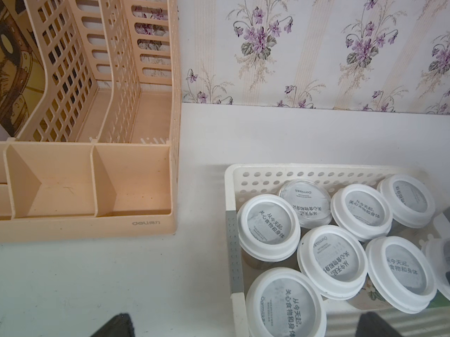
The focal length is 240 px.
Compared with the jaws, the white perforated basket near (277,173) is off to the right.
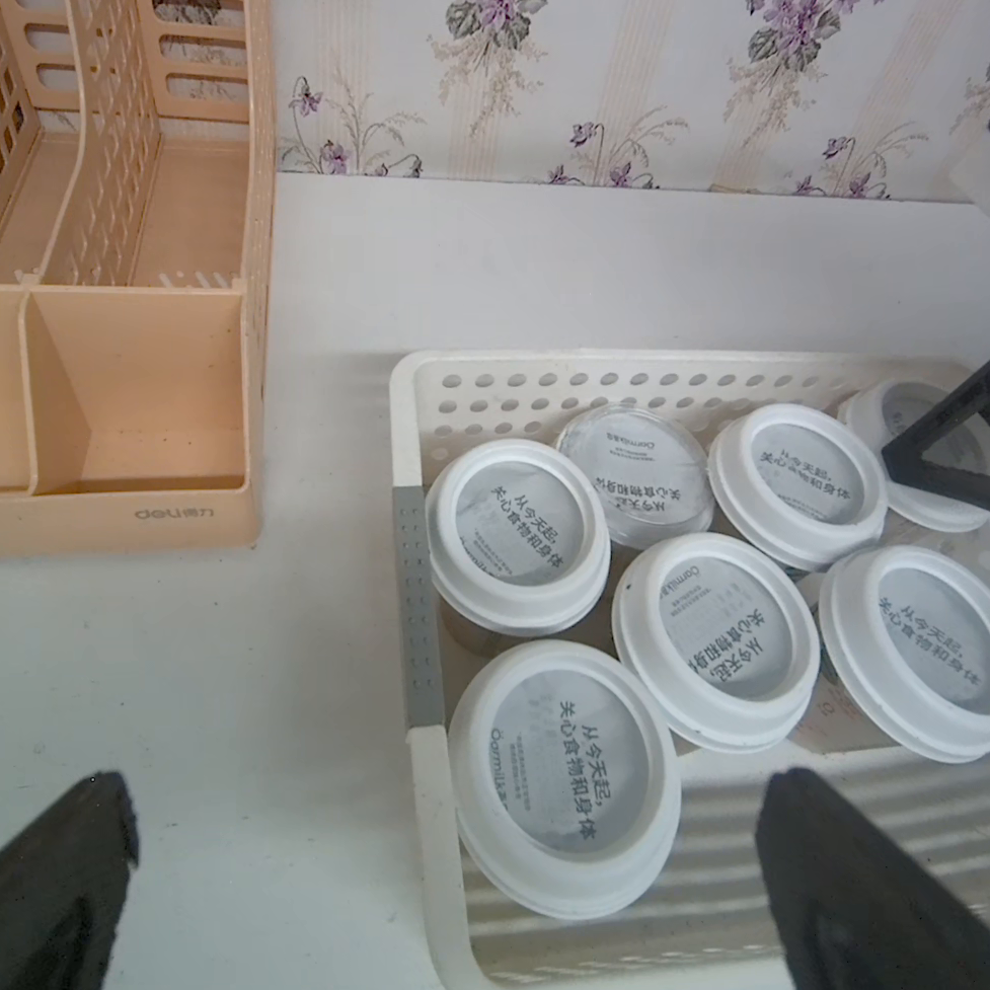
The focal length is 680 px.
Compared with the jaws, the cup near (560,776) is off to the right.
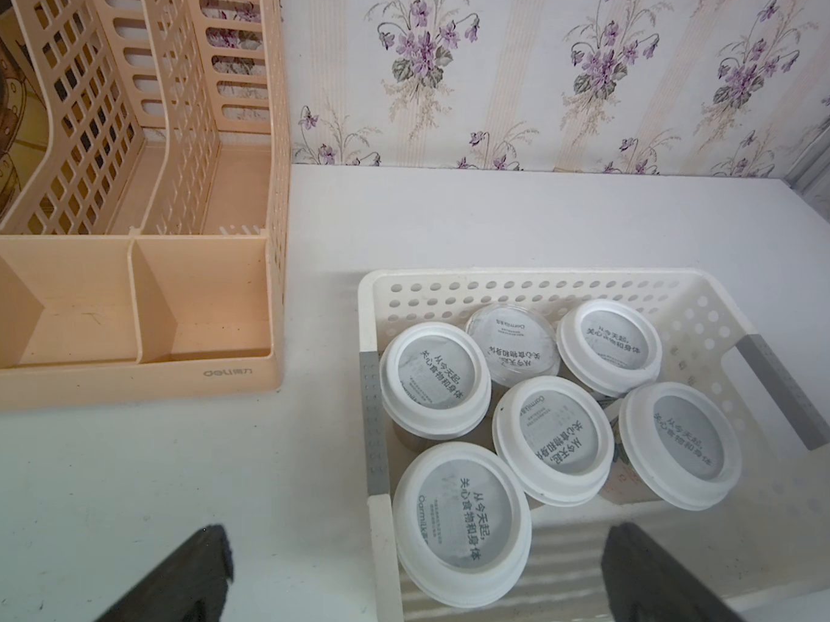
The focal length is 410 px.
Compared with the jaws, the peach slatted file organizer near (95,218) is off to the left.
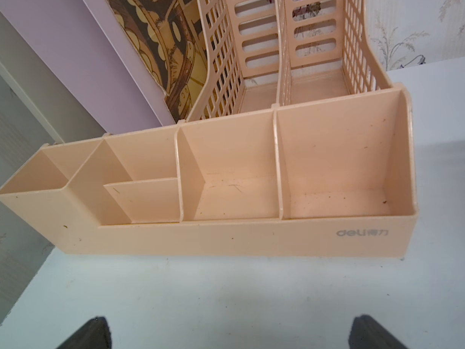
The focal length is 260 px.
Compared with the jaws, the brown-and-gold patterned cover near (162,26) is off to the left.
